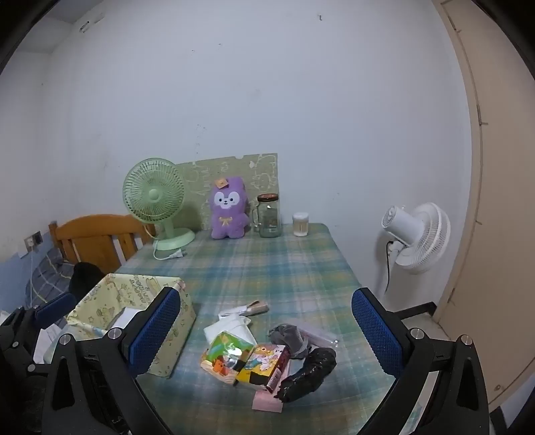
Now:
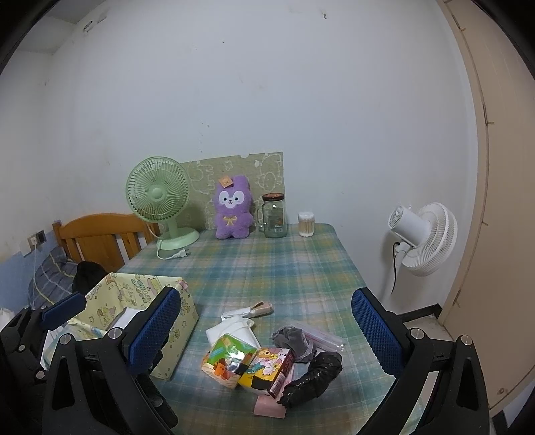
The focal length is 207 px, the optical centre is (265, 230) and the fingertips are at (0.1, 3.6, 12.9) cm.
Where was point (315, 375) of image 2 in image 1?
[310, 370]
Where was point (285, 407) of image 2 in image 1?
[282, 401]
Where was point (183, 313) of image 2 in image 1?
[182, 312]
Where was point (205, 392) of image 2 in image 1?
[204, 388]
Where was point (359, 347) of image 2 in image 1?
[353, 343]
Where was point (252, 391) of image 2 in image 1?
[250, 386]
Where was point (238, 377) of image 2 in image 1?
[236, 373]
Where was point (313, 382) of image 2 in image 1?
[308, 377]
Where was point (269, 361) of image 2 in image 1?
[266, 358]
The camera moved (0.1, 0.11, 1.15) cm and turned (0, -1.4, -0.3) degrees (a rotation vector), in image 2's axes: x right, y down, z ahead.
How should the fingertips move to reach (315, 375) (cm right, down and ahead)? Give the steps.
Same point in image 1: (310, 370)
Lens distortion: too large to triangulate
Estimated depth ≈ 19.8 cm
Right of the camera ≈ 5.9 cm
Down from the camera ≈ 17.4 cm
From the fingertips = (right, down, depth) − fingertips = (5.9, 17.4, 19.8) − (0.1, 3.6, 12.9) = (5.8, 13.8, 6.9) cm
Would the fingertips close on that exact spot? no
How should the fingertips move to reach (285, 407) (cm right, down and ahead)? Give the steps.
Same point in image 1: (282, 401)
Lens distortion: too large to triangulate
Estimated depth ≈ 17.4 cm
Right of the camera ≈ 2.3 cm
Down from the camera ≈ 20.7 cm
From the fingertips = (right, down, depth) − fingertips = (2.3, 20.7, 17.4) − (0.1, 3.6, 12.9) = (2.2, 17.1, 4.5) cm
Would the fingertips close on that exact spot? no
